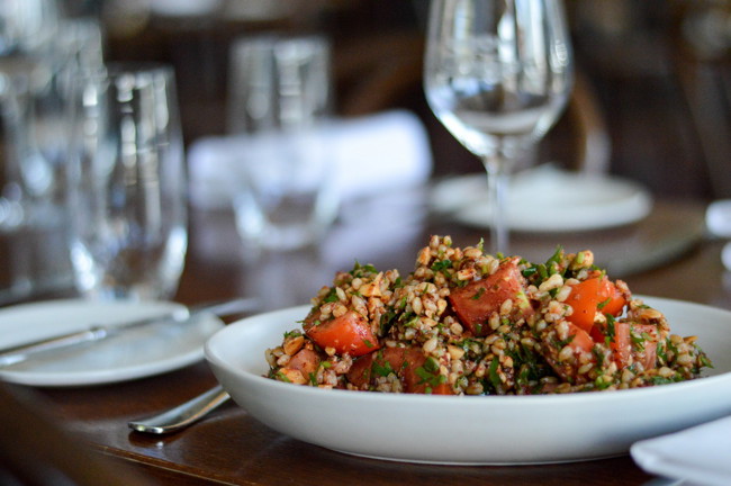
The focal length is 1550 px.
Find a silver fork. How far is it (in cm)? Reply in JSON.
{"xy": [182, 413], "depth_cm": 65.4}
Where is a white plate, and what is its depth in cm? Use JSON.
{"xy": [546, 201], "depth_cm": 115.3}
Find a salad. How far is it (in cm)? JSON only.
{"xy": [481, 330], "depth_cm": 62.0}
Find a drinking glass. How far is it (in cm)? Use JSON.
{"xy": [126, 183], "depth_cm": 87.6}
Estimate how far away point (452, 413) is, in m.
0.564
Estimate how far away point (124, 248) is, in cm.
89.0
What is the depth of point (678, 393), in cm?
57.5
